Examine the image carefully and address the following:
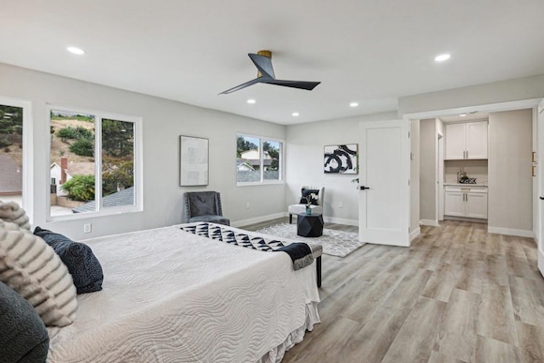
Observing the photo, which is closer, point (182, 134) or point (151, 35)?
point (151, 35)

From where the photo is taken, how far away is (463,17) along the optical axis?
217 cm

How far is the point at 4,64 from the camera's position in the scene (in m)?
3.19

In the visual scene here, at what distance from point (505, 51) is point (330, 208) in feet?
14.6

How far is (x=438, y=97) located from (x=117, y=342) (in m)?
4.77

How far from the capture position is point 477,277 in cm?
322

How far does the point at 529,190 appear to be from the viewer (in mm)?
5077

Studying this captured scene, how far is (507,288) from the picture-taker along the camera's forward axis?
115 inches

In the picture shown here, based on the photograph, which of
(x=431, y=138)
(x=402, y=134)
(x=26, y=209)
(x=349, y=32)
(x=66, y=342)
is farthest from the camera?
(x=431, y=138)

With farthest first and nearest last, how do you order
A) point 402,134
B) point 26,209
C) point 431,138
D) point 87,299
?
point 431,138, point 402,134, point 26,209, point 87,299

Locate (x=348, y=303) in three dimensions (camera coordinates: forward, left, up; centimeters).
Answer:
(261, -72, -114)

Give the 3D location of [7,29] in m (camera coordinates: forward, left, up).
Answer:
(2.43, 2.30, 1.32)

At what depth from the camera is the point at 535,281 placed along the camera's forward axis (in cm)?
306

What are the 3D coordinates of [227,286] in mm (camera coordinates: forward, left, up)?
(1570, 252, -590)

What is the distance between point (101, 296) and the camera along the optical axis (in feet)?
4.68

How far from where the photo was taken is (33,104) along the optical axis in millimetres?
3414

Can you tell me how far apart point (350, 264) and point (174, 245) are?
233cm

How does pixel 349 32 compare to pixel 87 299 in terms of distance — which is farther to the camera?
pixel 349 32

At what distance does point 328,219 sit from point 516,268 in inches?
142

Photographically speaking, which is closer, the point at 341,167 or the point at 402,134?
the point at 402,134

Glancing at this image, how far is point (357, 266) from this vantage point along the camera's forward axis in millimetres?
3559

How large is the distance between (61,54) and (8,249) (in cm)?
275

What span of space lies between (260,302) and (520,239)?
5502mm
